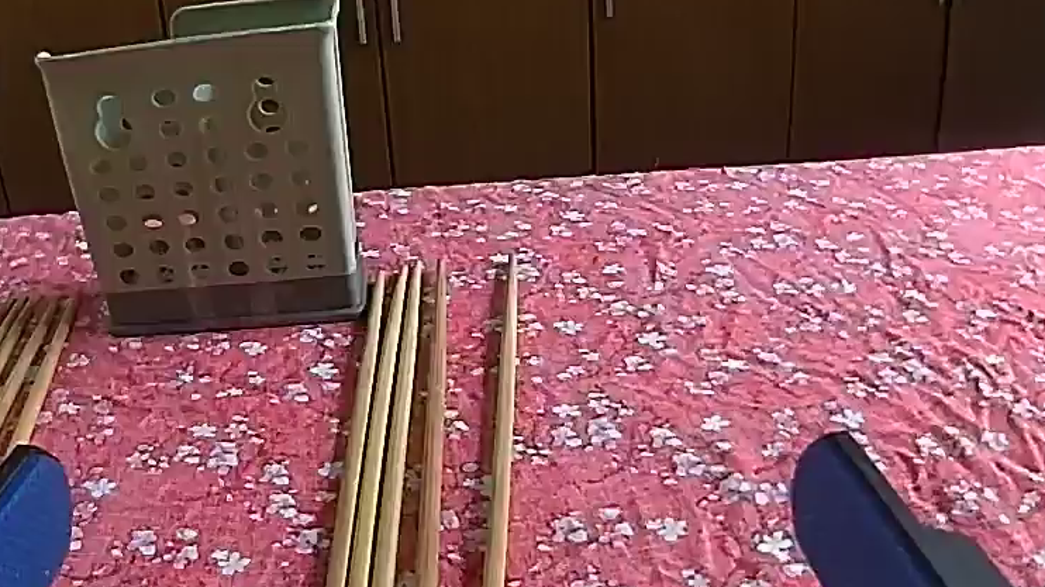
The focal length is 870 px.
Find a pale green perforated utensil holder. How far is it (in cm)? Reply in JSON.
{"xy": [211, 165], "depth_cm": 37.2}
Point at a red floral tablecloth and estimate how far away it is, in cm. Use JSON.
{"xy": [966, 439], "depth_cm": 28.2}
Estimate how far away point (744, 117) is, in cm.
162.5
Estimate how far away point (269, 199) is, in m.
0.382
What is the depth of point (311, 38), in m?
0.347
